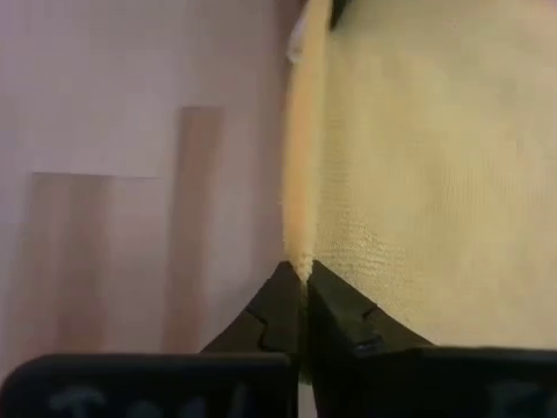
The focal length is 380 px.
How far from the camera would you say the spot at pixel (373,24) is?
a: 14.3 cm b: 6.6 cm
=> a: 14.3 cm
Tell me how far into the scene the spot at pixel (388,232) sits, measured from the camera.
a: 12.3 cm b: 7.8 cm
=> a: 12.3 cm
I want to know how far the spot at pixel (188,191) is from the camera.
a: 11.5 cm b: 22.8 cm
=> a: 11.5 cm
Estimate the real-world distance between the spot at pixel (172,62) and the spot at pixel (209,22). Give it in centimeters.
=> 2.1 cm
